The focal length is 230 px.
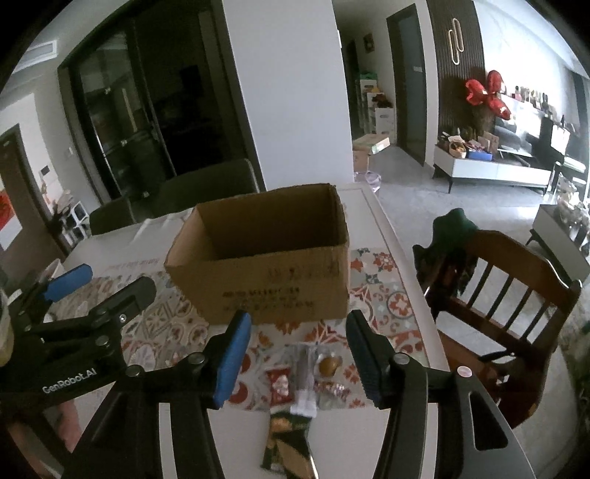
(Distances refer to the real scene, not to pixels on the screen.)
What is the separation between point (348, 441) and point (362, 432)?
0.020 meters

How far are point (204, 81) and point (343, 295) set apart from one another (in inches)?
64.31

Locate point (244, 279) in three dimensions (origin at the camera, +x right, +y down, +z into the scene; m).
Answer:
(-0.064, 0.030, 0.261)

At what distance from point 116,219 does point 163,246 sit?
0.480m

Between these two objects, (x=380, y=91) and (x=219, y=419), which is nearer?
(x=219, y=419)

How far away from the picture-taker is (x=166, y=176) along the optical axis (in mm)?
1491

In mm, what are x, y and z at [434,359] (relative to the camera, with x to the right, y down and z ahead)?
(189, 147, 251)

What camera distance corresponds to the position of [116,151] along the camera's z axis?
128.7 centimetres

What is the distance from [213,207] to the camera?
357 millimetres

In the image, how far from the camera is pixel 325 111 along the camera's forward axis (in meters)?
1.133

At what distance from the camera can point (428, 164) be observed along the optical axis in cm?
218.0

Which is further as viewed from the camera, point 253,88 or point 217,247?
point 253,88

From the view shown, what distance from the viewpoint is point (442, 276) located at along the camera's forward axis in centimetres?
42.9

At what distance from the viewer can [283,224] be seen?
0.381m

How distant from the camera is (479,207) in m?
1.638

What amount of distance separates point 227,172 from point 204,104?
3.362 feet

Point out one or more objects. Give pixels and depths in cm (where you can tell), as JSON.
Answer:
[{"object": "round brown sweet", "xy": [329, 364], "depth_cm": 26.9}, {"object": "green-black packet", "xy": [285, 446], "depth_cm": 19.5}, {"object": "clear wrapped stick", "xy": [304, 376]}, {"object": "red packet", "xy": [280, 383], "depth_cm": 25.6}, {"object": "wooden chair", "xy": [497, 294]}]
